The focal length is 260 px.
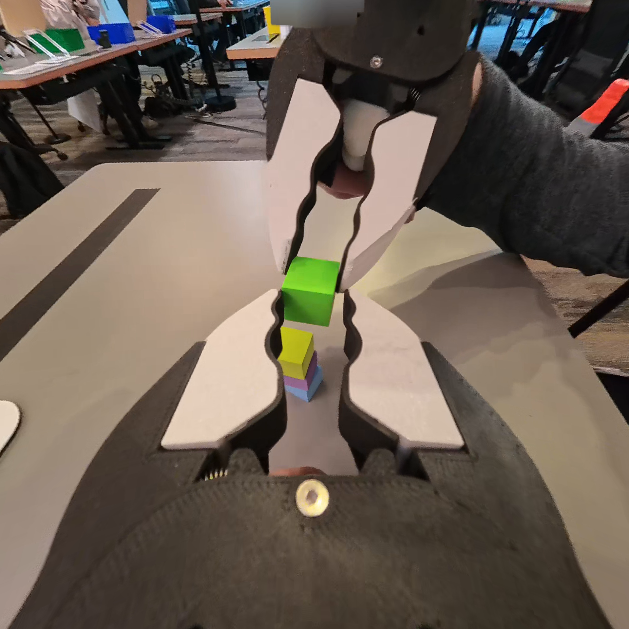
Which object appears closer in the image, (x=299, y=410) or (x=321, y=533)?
(x=321, y=533)

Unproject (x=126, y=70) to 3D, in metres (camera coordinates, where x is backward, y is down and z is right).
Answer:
(-1.993, -1.844, -1.419)

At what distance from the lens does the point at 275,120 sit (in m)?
0.128

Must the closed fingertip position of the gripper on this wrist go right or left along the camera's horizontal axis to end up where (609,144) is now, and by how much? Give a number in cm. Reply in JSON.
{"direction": "right", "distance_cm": 27.0}

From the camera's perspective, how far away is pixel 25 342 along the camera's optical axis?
28.2cm

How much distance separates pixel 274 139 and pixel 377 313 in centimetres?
9.8

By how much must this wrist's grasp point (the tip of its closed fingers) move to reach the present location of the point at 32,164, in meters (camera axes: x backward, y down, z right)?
(-1.516, -0.932, -1.772)

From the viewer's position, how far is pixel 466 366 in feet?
0.806

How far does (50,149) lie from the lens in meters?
2.437

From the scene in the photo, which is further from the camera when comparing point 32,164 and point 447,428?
point 32,164

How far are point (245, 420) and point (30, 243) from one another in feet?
1.774

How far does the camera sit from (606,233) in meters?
0.250

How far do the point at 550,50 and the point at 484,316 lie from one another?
13.959 ft

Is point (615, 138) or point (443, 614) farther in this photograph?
point (615, 138)

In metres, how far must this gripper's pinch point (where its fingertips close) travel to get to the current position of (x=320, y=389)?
0.123

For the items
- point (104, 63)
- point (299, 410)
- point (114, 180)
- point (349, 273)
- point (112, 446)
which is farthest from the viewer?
point (104, 63)

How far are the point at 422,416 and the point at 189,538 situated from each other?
0.055 metres

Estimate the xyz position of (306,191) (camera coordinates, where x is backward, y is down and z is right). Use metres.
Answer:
(-0.129, -0.060, -0.004)

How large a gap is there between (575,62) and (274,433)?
2.995 m

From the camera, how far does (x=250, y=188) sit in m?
0.475

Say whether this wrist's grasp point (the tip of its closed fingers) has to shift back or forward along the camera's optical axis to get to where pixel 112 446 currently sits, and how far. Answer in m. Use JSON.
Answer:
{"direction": "back", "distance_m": 0.082}

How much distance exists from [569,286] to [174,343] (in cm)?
173.6

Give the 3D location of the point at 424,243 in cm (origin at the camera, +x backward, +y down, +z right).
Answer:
(-36.1, -9.7, 15.0)

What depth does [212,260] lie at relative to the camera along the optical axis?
1.168 feet

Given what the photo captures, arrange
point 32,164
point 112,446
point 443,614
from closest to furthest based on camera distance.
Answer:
point 443,614, point 112,446, point 32,164

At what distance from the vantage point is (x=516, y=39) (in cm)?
385.3

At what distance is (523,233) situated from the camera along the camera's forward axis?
26.9 centimetres
